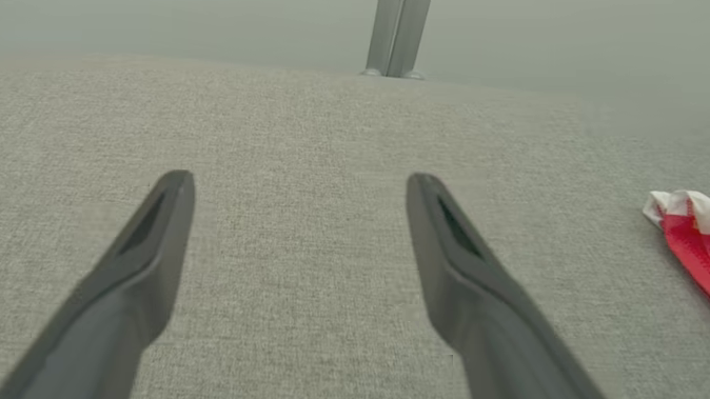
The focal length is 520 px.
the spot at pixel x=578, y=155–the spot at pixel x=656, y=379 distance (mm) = 176
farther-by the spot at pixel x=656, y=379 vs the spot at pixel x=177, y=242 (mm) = 146
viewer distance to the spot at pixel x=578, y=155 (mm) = 373
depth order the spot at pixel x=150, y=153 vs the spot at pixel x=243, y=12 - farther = spot at pixel x=243, y=12
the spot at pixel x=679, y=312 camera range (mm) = 266
